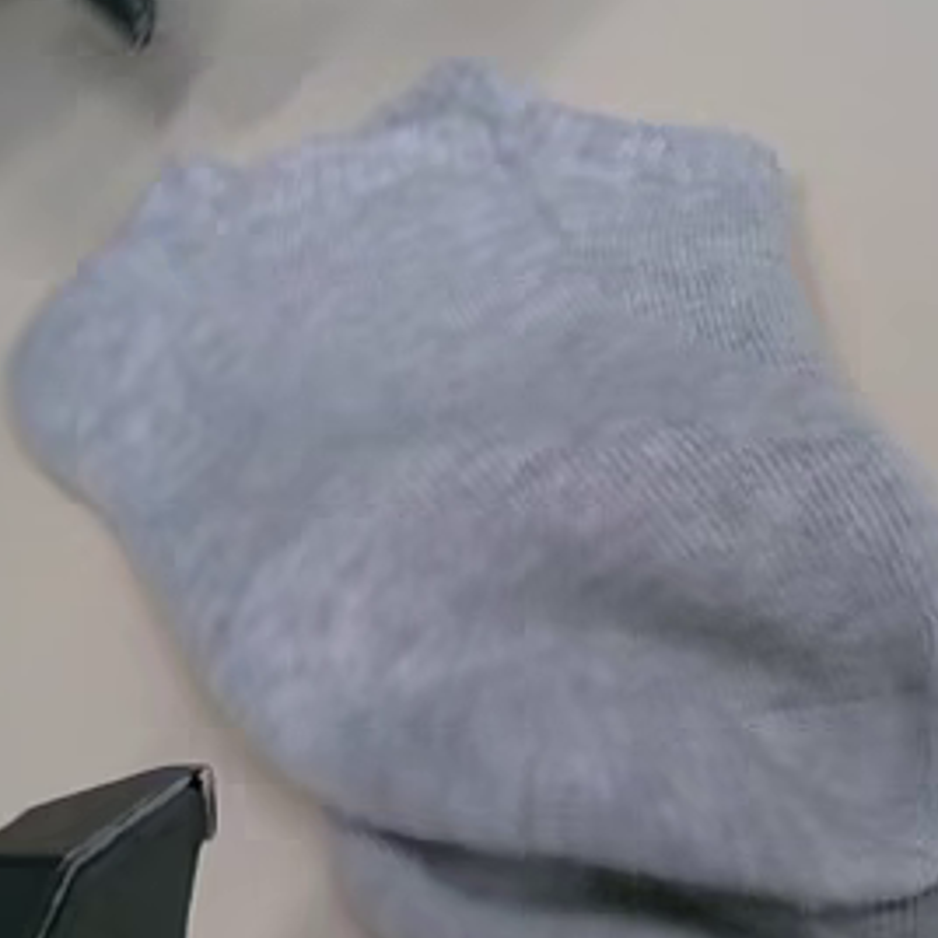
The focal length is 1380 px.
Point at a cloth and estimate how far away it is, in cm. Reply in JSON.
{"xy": [715, 810], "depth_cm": 12.8}
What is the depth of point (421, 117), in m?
0.24
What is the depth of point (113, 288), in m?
0.23
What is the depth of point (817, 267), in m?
0.21
